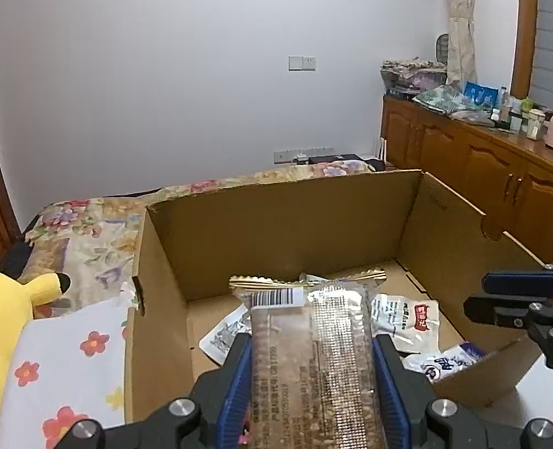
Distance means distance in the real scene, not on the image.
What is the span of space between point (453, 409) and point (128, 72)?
202.9 centimetres

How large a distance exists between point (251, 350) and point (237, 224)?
0.234 meters

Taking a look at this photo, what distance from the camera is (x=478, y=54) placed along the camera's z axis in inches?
64.63

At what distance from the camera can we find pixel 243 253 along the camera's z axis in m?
0.354

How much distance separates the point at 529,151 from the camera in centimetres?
112.3

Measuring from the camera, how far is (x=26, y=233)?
1014 millimetres

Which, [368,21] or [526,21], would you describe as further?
[368,21]

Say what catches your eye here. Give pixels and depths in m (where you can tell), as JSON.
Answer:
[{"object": "wooden cabinet", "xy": [505, 185], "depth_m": 1.258}, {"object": "open cardboard box", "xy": [296, 220], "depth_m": 0.354}, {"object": "clear wrapper", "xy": [318, 402]}]

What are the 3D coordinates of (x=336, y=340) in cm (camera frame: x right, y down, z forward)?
(2.0, 3.9, 10.8)

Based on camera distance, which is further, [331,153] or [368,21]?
[331,153]

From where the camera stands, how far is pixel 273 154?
2.162 m

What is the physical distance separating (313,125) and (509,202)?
1300 millimetres

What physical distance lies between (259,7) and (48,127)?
4.597ft

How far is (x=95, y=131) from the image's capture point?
1747 mm

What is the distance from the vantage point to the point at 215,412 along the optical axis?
74 millimetres

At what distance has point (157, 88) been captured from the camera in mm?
1745

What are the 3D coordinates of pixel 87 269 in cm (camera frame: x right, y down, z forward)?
(-54.4, 11.6, 85.6)

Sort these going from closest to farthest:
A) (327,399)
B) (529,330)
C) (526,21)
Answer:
(327,399)
(529,330)
(526,21)
